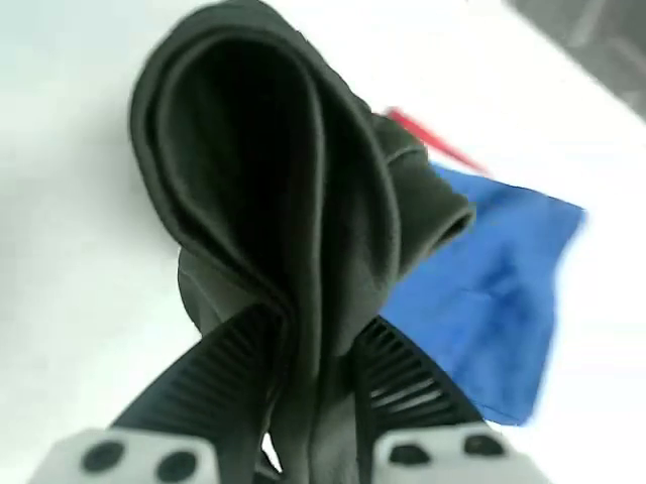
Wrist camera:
Question: Is the distance from the camera to the spot at pixel (509,32) smaller than the distance from the camera to the spot at pixel (519,401)? (yes/no)
Answer: no

Question: Determine whether the spot at pixel (179,305) is positioned at a distance of less than 70cm from the camera. (yes/no)
Answer: yes

Question: i need the depth for the spot at pixel (386,366)
Round it.
Answer: 10cm

Question: Need the farther of the spot at pixel (148,20) and the spot at pixel (344,341) from the camera.
Answer: the spot at pixel (148,20)

Question: Is the gap between the camera and the spot at pixel (447,123) smaller than 62cm? (yes/no)
Answer: yes

Question: Estimate the true distance between the spot at pixel (519,401) and the spot at pixel (344,341). Round it.
Answer: 20cm

